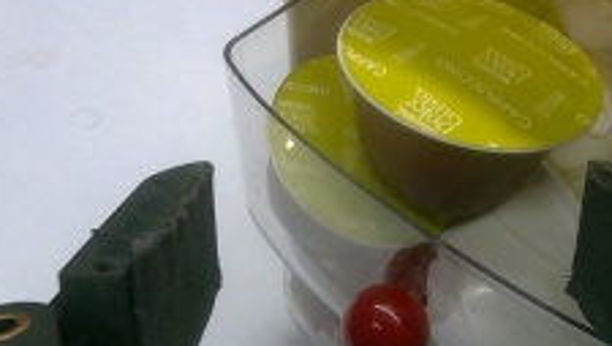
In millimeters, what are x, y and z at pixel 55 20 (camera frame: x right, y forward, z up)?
(-166, 400, 102)

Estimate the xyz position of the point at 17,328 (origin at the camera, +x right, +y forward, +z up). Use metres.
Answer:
(-0.031, 0.065, -0.017)

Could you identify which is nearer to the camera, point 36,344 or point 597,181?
point 36,344

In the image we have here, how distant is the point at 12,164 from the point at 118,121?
0.192 feet

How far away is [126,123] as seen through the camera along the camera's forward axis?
33.9 cm

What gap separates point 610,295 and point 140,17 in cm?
37.7

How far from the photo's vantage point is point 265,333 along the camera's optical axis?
0.26m

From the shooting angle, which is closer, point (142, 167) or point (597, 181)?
point (597, 181)

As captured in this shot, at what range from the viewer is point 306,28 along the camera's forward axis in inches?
5.70

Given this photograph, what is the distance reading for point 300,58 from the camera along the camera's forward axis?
0.15 metres

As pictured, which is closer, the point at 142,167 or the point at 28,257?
the point at 28,257

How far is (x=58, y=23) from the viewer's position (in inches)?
15.69

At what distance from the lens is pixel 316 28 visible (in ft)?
0.49

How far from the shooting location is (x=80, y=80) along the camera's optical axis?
0.36 metres

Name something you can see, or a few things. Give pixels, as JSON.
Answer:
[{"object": "clear plastic drawer", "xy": [311, 173]}]

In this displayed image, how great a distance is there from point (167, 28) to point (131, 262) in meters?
0.35

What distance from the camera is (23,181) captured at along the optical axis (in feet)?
1.02

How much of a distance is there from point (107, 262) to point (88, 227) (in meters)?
0.24
